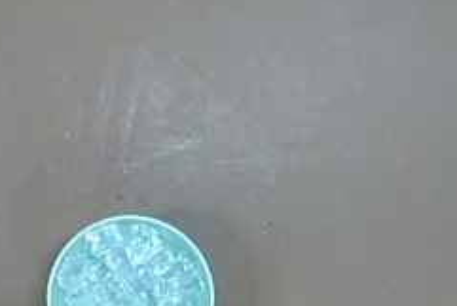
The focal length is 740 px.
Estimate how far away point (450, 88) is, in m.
0.649
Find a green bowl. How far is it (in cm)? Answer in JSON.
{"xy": [165, 289], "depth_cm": 60.5}
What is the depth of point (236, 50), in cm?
63.4
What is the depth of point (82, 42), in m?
0.625
